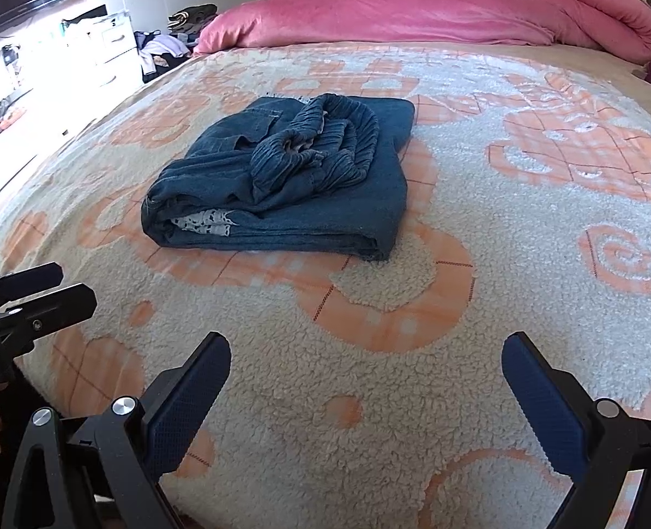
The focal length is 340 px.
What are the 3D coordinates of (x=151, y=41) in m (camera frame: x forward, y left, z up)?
(1.392, 1.025, 1.210)

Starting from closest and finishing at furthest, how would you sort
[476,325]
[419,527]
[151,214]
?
1. [419,527]
2. [476,325]
3. [151,214]

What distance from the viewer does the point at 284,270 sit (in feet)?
0.660

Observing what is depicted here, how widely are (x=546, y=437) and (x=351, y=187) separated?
0.634 ft

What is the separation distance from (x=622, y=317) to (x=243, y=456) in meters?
0.203

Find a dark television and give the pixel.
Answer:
(18, 1)

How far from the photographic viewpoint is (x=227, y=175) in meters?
0.204

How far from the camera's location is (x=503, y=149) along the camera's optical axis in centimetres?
26.2

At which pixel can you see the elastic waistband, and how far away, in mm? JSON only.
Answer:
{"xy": [321, 143], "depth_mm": 228}

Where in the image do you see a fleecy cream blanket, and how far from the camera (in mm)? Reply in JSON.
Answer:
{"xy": [471, 389], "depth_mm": 131}

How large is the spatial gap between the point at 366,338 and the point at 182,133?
0.383m

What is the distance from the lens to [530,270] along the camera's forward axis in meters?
0.165

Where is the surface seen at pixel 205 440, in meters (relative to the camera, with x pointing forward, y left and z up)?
(0.138, 0.059, -0.084)

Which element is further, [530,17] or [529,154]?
[530,17]

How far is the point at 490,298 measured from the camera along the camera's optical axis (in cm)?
15.9

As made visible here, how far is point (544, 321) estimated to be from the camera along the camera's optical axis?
0.141 meters

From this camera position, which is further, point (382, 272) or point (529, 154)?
point (529, 154)

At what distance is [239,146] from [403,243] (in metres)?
0.142

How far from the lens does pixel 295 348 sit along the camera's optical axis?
0.163 meters

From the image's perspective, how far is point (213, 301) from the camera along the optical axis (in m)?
0.193
